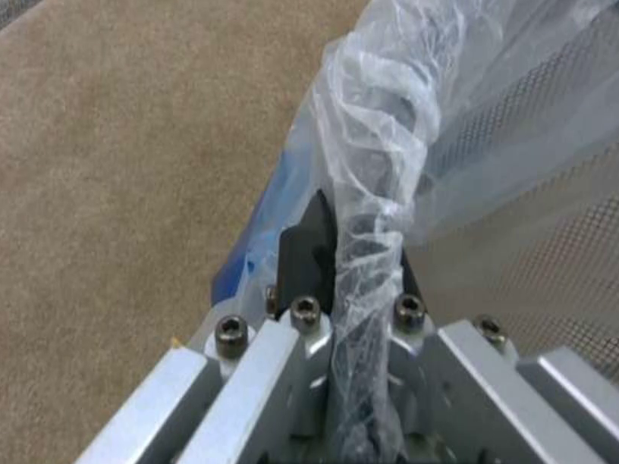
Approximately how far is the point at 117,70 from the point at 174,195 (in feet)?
0.49

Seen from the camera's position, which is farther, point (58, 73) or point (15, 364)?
point (58, 73)

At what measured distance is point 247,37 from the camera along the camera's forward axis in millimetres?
516

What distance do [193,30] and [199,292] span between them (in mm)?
275

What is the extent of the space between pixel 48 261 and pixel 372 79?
15.05 inches

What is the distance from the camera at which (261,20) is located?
532 millimetres

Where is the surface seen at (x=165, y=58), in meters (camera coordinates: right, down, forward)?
(-0.185, -0.168, 0.478)

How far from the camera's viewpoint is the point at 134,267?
15.45 inches

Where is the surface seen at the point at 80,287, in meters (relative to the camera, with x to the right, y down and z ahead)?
(-0.232, 0.043, 0.375)

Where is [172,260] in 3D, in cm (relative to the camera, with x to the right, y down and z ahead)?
(-14.7, 2.3, 40.3)

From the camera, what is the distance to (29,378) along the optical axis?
0.34 meters

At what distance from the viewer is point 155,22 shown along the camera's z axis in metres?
0.49

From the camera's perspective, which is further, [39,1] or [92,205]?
[39,1]

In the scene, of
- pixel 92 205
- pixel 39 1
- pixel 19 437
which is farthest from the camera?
pixel 39 1

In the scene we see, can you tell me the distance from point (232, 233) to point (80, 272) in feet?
0.52

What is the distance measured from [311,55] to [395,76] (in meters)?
0.43

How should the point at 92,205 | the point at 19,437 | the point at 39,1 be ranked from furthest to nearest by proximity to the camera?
the point at 39,1, the point at 92,205, the point at 19,437

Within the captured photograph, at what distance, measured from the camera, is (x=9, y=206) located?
15.08 inches

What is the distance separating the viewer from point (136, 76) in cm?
46.2

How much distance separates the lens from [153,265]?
0.40 metres

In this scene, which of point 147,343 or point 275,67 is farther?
point 275,67

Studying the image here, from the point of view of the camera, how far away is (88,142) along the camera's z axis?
42.2 cm

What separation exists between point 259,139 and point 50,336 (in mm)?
274
